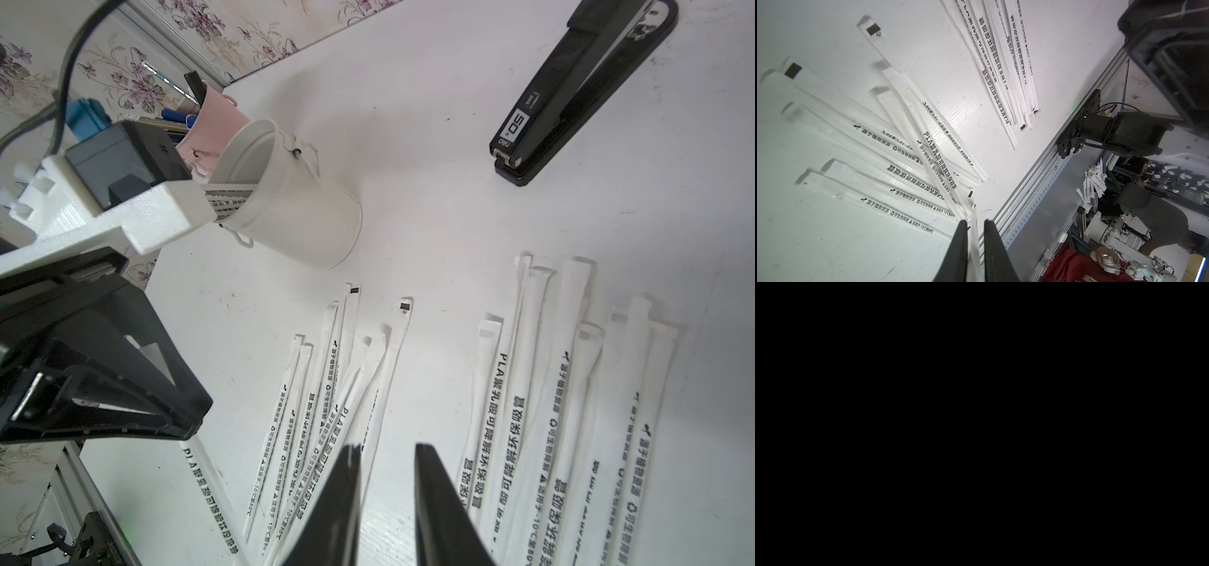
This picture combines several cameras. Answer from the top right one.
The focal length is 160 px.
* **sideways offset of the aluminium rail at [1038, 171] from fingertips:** right 5.5 in
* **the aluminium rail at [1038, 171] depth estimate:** 15.0 in
